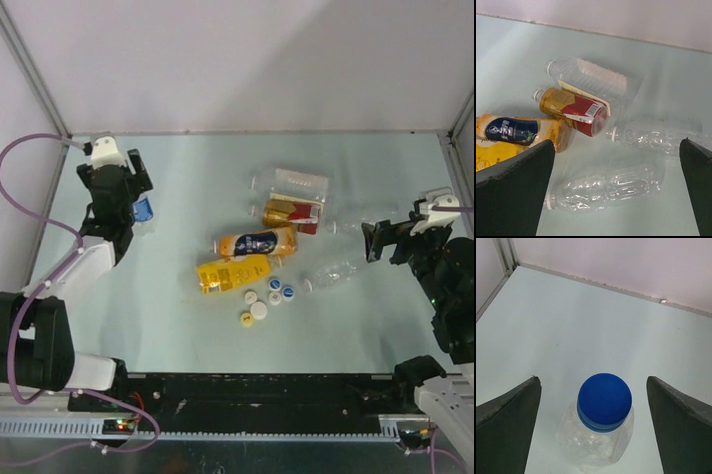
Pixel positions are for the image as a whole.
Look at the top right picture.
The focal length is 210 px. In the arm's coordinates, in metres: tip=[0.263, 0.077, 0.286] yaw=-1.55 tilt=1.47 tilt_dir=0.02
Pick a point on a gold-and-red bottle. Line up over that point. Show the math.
Gold-and-red bottle: at (571, 108)
Going straight down, the gripper lands at: (618, 214)
Gap right in the image ≈ -0.096 m
Gap up in the image ≈ 0.189 m
Image right, in the arm's axes = (cos(yaw), sin(yaw)) = (cos(-1.55), sin(-1.55)) = (0.021, -1.000)
Image up, in the arm's axes = (-sin(yaw), cos(yaw)) = (1.000, 0.021)
Move = gap right × image right + gap up × image up = -0.096 × (0.021, -1.000) + 0.189 × (1.000, 0.021) = (0.187, 0.100) m
New position = tip + move = (0.263, 0.077) + (0.187, 0.100) = (0.450, 0.177) m
Distance to move = √(0.187² + 0.100²) = 0.212 m
Lined up to begin with (within 0.02 m)? 0.212 ≥ 0.02, so no
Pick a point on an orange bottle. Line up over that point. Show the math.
Orange bottle: at (513, 130)
Going straight down, the gripper lands at: (618, 214)
Gap right in the image ≈ -0.208 m
Gap up in the image ≈ 0.144 m
Image right, in the arm's axes = (cos(yaw), sin(yaw)) = (cos(-1.55), sin(-1.55)) = (0.021, -1.000)
Image up, in the arm's axes = (-sin(yaw), cos(yaw)) = (1.000, 0.021)
Move = gap right × image right + gap up × image up = -0.208 × (0.021, -1.000) + 0.144 × (1.000, 0.021) = (0.140, 0.211) m
New position = tip + move = (0.263, 0.077) + (0.140, 0.211) = (0.403, 0.288) m
Distance to move = √(0.140² + 0.211²) = 0.253 m
Lined up to begin with (within 0.02 m)? 0.253 ≥ 0.02, so no
